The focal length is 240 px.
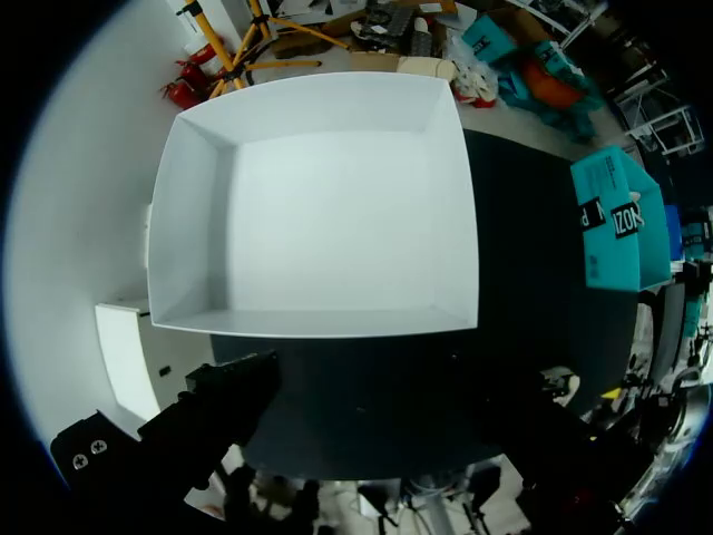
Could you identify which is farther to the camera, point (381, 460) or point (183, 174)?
point (381, 460)

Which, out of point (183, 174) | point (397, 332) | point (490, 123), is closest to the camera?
point (397, 332)

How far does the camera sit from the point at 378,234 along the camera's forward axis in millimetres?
343

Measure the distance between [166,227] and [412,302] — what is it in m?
0.37

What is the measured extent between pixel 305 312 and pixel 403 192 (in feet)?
0.76

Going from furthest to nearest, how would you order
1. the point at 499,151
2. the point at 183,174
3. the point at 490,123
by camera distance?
the point at 490,123 → the point at 499,151 → the point at 183,174

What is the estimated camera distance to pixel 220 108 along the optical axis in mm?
219

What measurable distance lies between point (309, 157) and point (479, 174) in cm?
28.8

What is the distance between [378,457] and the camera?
34.8cm

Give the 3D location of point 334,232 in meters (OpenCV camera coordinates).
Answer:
(-0.042, -0.061, 0.342)

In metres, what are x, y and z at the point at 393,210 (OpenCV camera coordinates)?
(0.046, -0.095, 0.342)

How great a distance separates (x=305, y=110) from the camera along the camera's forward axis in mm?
270

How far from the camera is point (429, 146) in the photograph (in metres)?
0.32

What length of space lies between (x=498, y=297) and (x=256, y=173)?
45.3cm

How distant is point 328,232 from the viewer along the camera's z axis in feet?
1.12

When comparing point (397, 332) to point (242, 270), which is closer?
point (397, 332)

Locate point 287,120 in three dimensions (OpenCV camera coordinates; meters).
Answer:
(-0.115, -0.233, 0.291)

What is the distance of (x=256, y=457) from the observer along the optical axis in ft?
1.13

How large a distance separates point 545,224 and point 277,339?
1.720ft

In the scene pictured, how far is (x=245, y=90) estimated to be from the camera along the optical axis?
0.20 m

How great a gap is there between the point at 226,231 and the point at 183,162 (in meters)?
0.14

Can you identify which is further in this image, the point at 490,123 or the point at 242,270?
the point at 490,123

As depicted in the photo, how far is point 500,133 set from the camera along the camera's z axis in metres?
1.11
